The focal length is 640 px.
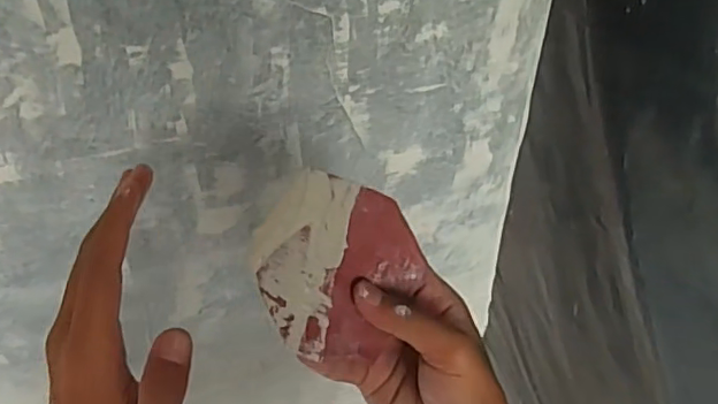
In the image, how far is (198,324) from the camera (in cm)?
59.1

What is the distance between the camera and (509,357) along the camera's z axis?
1272 mm

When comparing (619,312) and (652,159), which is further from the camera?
(619,312)

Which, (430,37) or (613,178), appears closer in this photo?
(430,37)

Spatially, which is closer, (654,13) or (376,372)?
(376,372)

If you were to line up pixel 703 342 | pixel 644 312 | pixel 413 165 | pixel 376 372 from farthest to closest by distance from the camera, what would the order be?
pixel 644 312
pixel 703 342
pixel 413 165
pixel 376 372

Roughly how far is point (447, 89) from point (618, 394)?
1.667ft

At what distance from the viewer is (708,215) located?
22.24 inches

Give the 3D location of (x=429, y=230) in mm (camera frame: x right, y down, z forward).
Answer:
(66, 27, 631)

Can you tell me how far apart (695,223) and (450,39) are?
26.9cm

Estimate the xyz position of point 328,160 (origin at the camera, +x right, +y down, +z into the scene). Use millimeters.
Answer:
(-27, -35, 535)

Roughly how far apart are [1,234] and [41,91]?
123 millimetres

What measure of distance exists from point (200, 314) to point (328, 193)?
28.9 cm

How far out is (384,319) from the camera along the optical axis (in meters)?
0.35

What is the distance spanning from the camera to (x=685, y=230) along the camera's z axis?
595 mm

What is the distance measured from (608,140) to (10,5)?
0.53 m

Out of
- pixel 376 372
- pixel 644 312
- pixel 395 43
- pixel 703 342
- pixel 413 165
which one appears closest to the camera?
pixel 376 372

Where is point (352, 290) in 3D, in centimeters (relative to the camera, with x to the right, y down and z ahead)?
(-0.5, 4.8, 35.4)

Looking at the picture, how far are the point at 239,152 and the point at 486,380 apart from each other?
256 millimetres

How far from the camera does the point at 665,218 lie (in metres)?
0.61

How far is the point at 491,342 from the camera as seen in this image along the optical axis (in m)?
1.31

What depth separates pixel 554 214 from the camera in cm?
82.1

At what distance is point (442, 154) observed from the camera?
579mm
